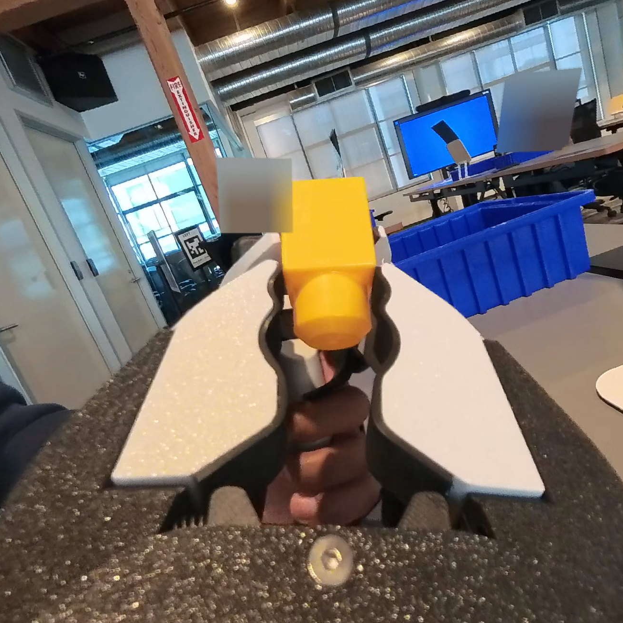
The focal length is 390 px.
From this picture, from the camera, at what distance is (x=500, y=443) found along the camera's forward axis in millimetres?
70

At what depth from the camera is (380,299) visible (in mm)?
123

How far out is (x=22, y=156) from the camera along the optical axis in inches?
111.41

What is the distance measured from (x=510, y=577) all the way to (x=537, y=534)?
0.45 inches

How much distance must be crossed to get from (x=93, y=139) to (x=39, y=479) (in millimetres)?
4871

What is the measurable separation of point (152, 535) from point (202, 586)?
13 mm

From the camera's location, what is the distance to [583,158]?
1.913 meters

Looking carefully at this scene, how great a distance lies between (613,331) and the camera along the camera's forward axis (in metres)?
0.340

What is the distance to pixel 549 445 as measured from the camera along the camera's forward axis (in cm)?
7.0

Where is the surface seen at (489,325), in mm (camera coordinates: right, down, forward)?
(210, 14, 440)

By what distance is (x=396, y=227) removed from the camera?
189.2 centimetres

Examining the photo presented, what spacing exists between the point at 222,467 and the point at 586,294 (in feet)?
1.608

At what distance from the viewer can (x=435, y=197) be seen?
164.55 inches

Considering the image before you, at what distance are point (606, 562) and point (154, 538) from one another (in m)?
0.063

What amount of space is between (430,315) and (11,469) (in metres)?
0.399

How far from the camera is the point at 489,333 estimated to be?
42.6 centimetres

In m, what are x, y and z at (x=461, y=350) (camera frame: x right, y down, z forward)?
(0.036, 0.009, 0.090)

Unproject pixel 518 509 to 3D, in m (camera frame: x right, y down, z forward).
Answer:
(0.033, 0.031, 0.061)
